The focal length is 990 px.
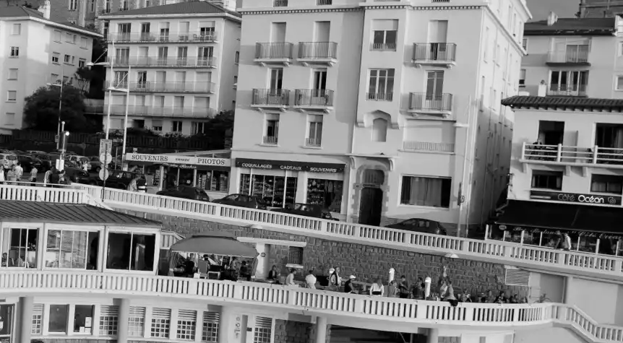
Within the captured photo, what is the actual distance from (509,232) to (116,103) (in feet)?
124

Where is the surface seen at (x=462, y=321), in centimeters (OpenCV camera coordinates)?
(495, 500, 3364)

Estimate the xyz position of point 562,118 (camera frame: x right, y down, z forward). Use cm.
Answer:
(1144, -246, 4704)

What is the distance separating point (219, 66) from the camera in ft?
233

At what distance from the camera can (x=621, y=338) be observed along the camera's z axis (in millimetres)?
36236

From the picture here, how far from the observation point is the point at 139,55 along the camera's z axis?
73543mm

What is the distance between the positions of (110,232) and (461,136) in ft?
68.9

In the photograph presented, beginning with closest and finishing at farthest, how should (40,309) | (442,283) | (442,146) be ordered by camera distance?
(40,309) → (442,283) → (442,146)

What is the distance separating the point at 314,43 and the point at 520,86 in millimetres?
16281

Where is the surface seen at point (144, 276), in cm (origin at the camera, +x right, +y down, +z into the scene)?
(-561, 354, 3298)

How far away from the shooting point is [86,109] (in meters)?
77.7

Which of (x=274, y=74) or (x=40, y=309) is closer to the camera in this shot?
(x=40, y=309)

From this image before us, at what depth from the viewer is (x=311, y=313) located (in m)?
33.6

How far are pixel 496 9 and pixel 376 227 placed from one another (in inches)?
670

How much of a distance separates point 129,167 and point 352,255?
24.9m

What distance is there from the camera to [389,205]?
51014 mm

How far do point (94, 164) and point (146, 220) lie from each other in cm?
2098

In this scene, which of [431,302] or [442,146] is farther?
[442,146]

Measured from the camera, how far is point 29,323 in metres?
31.4

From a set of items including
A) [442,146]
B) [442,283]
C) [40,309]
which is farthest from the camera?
[442,146]

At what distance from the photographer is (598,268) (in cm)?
3897

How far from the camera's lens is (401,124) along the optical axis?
51.2m

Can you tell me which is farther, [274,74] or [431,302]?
[274,74]
